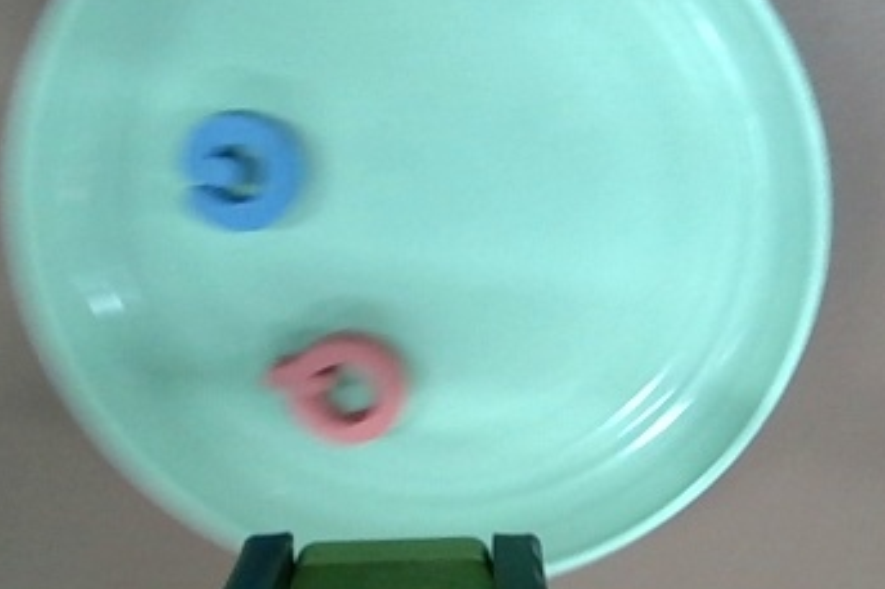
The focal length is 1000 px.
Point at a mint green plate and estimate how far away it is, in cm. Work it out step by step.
Pixel: (544, 99)
Opposite edges: (6, 147), (829, 217)
Size in the image = √((829 − 6)² + (217 − 147)²) = 826 px
Physical size ≈ 19.6 cm
Distance = focal length × physical size ÷ size in the image = 1000 × 19.6 ÷ 826 = 23.7 cm
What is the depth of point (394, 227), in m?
0.26
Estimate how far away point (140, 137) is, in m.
0.26
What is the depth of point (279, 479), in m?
0.28
